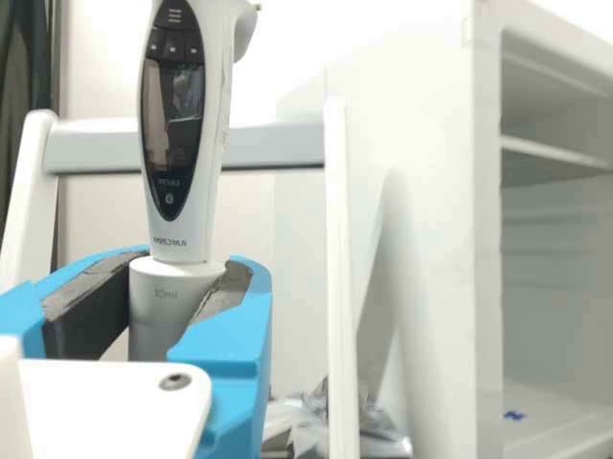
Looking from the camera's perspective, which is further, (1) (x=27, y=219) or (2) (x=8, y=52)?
(2) (x=8, y=52)

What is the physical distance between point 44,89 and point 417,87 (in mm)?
1226

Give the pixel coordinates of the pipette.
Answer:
(213, 143)

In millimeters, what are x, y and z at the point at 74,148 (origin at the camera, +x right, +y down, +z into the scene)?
(-212, -73, 379)

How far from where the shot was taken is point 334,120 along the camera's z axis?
36.6cm

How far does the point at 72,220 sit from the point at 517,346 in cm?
114.0

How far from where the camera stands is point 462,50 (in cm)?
33.4

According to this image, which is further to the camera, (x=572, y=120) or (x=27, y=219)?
(x=572, y=120)

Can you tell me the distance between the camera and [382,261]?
408 millimetres

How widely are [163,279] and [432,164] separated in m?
0.290

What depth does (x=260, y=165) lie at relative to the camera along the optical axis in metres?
0.367

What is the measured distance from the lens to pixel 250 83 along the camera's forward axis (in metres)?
1.237

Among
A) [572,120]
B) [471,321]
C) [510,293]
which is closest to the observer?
[471,321]

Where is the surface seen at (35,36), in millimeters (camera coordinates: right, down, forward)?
(-783, -551, 1203)

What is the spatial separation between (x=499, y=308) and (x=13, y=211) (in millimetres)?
405

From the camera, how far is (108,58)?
125.1 cm

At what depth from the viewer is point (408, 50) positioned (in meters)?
0.386

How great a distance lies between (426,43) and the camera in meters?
0.366
